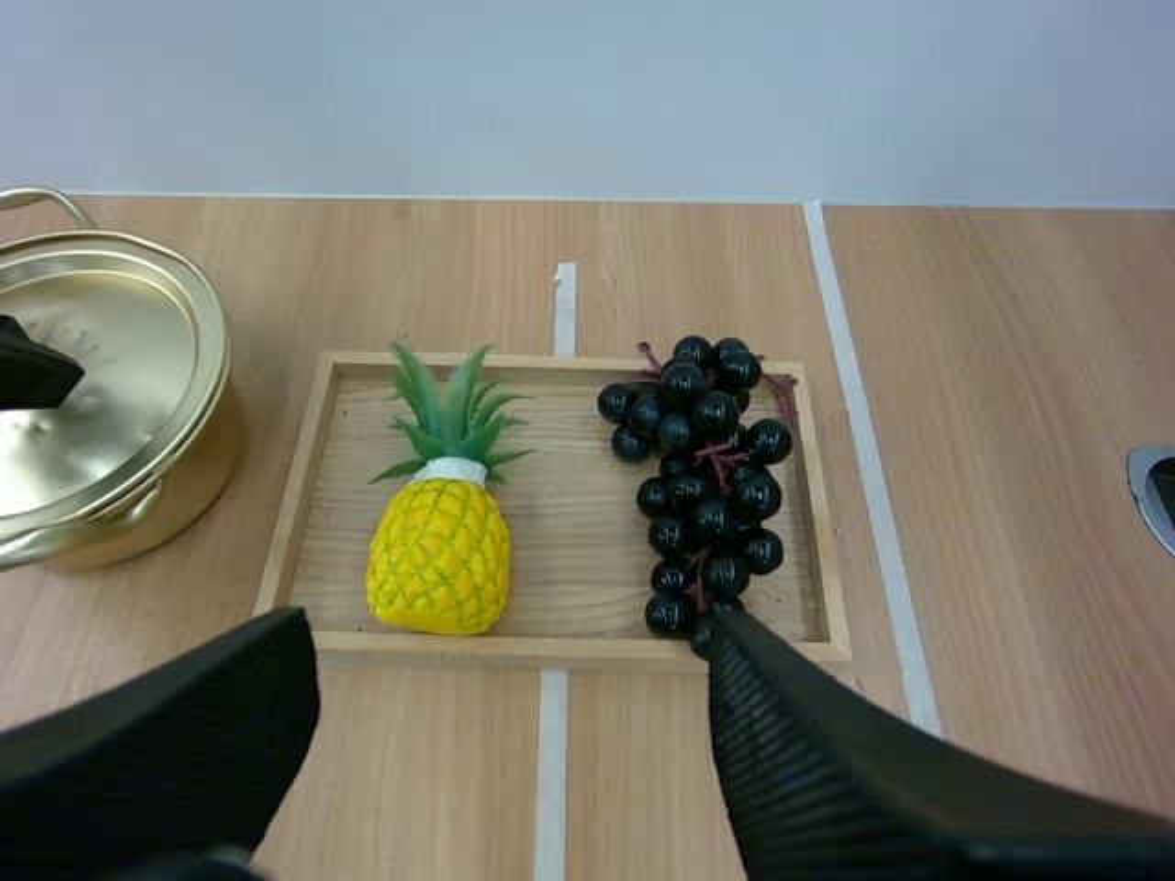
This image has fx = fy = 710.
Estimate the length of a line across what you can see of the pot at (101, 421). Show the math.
Real size: about 16.1 cm
Edge pixels: (122, 234), (122, 558)
Size in pixels = 558 - 234 = 324 px
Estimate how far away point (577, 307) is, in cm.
42.9
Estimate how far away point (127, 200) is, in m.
0.471
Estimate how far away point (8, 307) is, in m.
0.332
